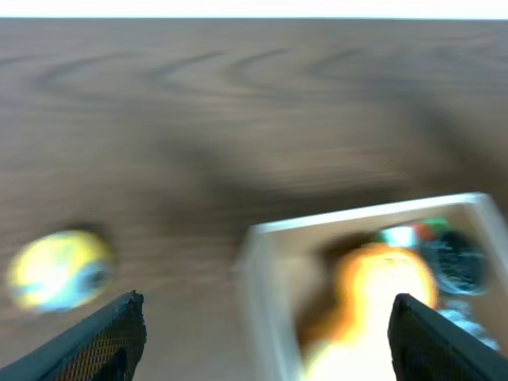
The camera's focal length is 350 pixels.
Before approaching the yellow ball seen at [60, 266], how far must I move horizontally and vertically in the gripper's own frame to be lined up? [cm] 13.6 cm to the left, 7.5 cm down
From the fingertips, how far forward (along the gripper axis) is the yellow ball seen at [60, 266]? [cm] 11.5 cm
